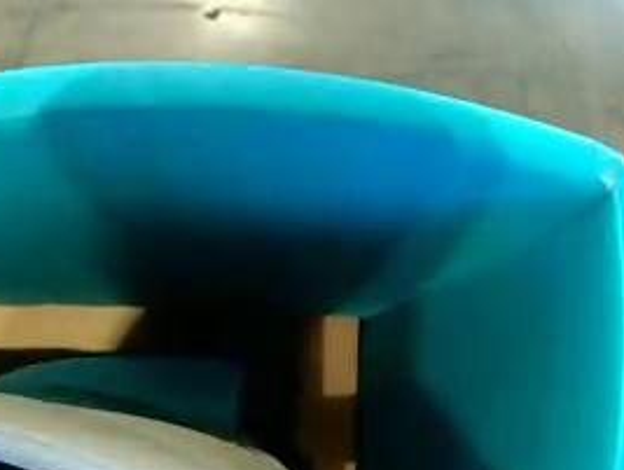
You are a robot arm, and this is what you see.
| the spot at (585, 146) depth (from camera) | 2.6 inches |
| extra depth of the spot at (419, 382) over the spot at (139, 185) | 2.2 inches |
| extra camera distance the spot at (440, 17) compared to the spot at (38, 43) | 9.5 inches |
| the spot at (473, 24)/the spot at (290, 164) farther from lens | The spot at (473, 24) |
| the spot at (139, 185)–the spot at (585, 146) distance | 2.7 inches |
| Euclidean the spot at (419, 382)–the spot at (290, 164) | 3.4 inches |
